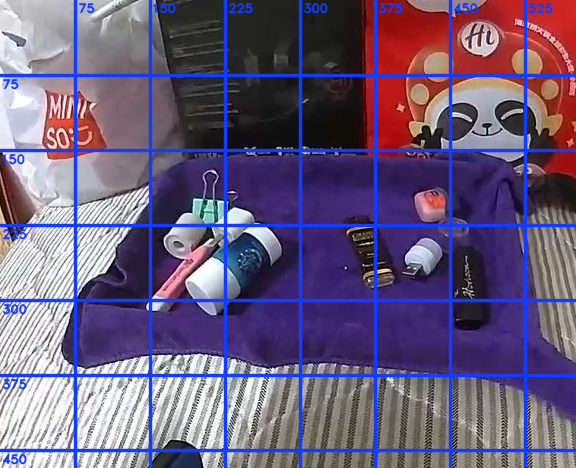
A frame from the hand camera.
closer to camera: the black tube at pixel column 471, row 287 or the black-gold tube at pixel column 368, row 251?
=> The black tube
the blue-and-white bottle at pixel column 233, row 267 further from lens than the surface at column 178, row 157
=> Nope
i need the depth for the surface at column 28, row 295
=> 42.5cm
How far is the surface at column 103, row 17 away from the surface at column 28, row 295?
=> 28.1cm
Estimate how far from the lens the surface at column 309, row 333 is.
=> 27.5cm
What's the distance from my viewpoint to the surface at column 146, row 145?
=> 50.1cm
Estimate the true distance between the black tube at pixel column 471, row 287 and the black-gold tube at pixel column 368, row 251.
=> 8.7cm
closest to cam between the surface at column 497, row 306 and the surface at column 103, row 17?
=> The surface at column 497, row 306
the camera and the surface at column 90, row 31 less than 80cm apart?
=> Yep
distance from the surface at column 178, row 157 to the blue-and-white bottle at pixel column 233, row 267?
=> 25.6cm
